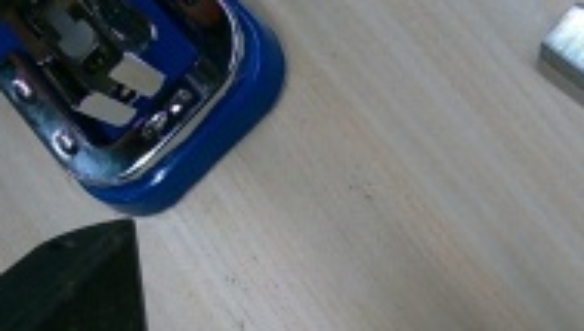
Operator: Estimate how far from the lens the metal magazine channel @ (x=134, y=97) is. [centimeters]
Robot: The depth of the metal magazine channel @ (x=134, y=97) is 15.6 cm.
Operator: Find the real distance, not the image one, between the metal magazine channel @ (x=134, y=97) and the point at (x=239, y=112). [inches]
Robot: The Euclidean distance from the metal magazine channel @ (x=134, y=97) to the point at (x=239, y=112) measures 0.9 in.
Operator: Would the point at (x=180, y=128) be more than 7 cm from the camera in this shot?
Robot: yep
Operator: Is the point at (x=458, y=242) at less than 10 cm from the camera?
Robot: nope
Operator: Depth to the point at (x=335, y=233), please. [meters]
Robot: The range from the camera to the point at (x=335, y=233) is 0.155 m.
